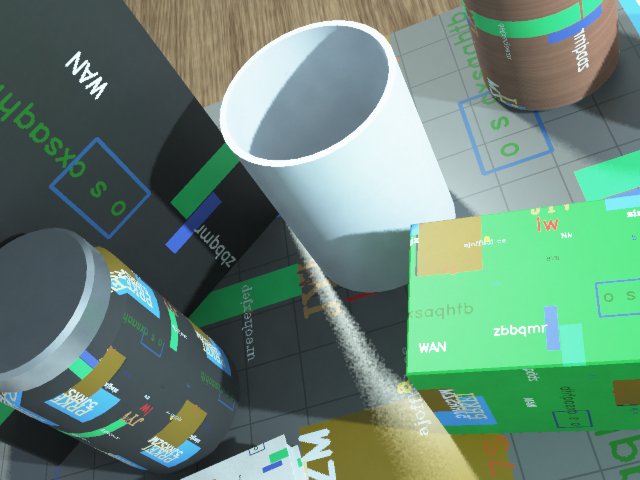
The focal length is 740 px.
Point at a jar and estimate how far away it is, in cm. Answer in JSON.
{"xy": [108, 356], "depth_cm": 28.6}
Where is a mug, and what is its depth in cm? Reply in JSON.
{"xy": [351, 178], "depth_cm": 30.5}
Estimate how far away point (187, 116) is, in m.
0.355
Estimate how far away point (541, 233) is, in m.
0.281
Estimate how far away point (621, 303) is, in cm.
25.6
